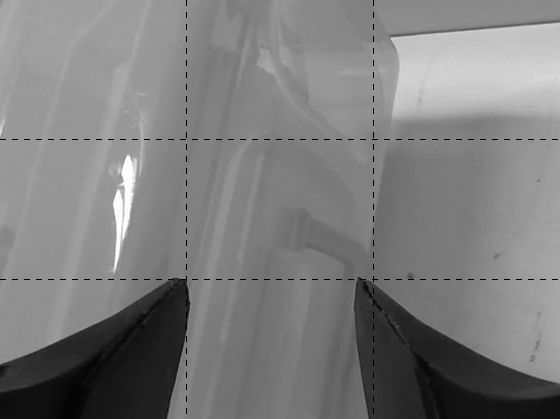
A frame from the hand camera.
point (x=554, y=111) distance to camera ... 0.33 meters
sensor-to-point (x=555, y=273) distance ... 0.29 meters
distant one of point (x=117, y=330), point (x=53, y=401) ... Point (x=117, y=330)
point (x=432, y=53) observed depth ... 0.43 meters
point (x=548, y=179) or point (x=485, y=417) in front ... Point (x=485, y=417)
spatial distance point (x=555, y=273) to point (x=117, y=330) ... 0.29 meters
